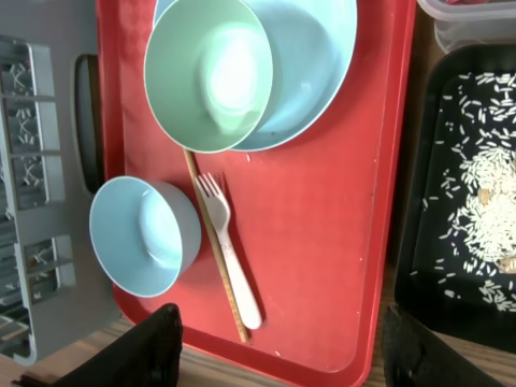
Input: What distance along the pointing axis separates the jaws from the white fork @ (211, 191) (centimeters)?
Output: About 23.3 centimeters
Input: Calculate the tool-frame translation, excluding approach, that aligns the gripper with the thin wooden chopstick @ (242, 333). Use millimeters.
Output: Left by 40 millimeters, down by 203 millimeters
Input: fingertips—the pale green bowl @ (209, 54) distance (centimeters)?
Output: About 27.8 centimeters
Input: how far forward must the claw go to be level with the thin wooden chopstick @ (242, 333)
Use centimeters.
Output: About 18.7 centimeters
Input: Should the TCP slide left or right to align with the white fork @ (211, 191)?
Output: Left
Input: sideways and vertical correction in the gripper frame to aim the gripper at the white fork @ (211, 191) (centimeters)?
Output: Left by 6.8 centimeters, down by 6.7 centimeters
